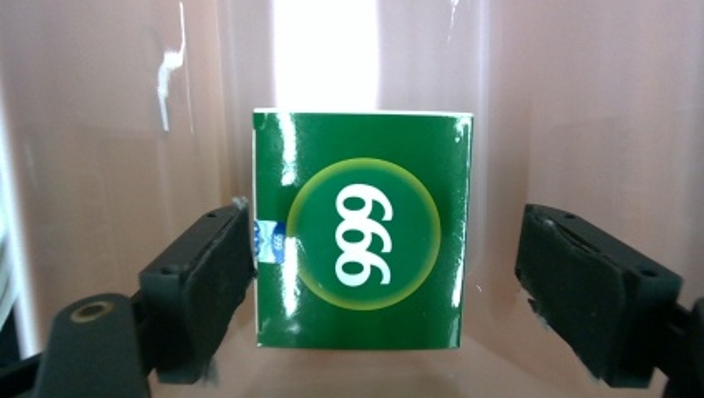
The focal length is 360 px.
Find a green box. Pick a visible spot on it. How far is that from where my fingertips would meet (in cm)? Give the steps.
Where the fingertips would meet: at (380, 219), depth ≈ 11.2 cm
Green box: at (362, 173), depth ≈ 12.1 cm
Forward = object depth - fingertip depth = 12.1 - 11.2 = 0.9 cm
Right of the fingertips ≈ -0.5 cm
Down from the fingertips ≈ -1.5 cm
Straight-line distance = √(forward² + right² + down²) = √(0.9² + (-0.5)² + (-1.5)²) = 1.8 cm
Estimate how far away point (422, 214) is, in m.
0.124
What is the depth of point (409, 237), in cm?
12.5
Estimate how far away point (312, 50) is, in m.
0.190
